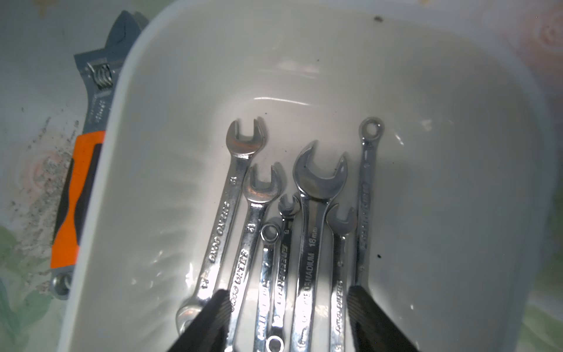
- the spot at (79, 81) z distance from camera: 16 centimetres
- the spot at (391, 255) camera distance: 13 centimetres
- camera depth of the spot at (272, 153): 14 centimetres
